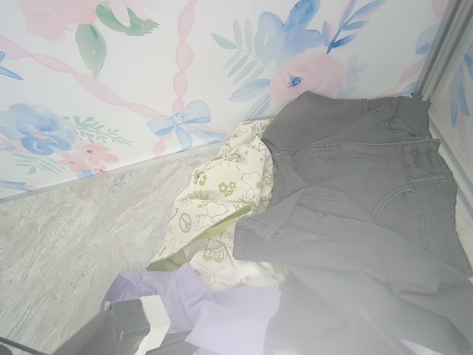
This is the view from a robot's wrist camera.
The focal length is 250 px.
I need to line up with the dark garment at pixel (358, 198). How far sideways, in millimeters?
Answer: Right by 189 mm
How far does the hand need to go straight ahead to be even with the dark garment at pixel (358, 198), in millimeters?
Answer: 259 mm
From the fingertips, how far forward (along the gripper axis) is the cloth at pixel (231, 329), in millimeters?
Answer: 114 mm
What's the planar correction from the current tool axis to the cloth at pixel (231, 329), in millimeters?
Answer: Left by 1 mm, down by 170 mm
